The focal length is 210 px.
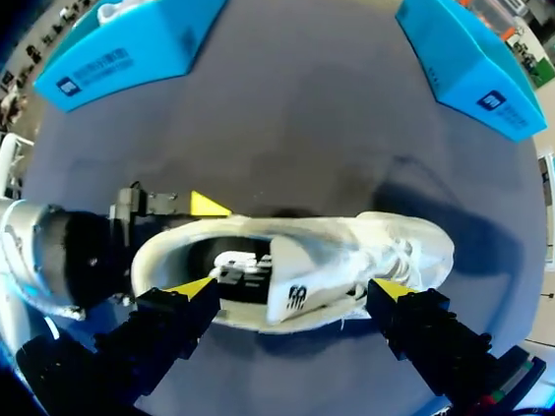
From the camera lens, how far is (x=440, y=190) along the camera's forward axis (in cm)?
22.3

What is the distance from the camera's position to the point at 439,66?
208 millimetres

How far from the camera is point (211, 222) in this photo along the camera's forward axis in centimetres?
13.5

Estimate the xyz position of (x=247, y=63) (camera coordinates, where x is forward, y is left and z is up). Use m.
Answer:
(0.245, 0.048, 0.208)

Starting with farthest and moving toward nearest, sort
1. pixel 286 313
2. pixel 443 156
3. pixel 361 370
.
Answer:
pixel 443 156 > pixel 361 370 > pixel 286 313

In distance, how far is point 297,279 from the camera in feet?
0.349

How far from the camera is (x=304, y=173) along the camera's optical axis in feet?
0.733

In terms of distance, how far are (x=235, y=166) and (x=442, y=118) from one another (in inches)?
13.17

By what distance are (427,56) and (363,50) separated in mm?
136

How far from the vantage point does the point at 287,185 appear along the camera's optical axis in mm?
222

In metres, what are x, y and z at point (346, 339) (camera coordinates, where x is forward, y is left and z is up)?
(0.199, -0.078, -0.156)

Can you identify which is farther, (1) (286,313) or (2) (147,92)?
(2) (147,92)

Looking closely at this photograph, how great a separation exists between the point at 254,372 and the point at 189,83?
0.392 meters

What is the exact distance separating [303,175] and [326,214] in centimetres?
4.9

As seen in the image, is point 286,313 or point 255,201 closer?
point 286,313

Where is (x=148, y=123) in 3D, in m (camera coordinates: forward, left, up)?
(0.232, 0.184, 0.116)

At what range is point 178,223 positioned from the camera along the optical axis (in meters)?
0.215

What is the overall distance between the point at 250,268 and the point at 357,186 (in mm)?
147

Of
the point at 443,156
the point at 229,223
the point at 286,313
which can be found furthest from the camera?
the point at 443,156

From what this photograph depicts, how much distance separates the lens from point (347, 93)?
239 mm

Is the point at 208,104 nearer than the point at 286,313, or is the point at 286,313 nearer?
the point at 286,313

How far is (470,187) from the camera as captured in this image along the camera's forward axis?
0.739 ft

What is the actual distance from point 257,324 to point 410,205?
0.221 meters
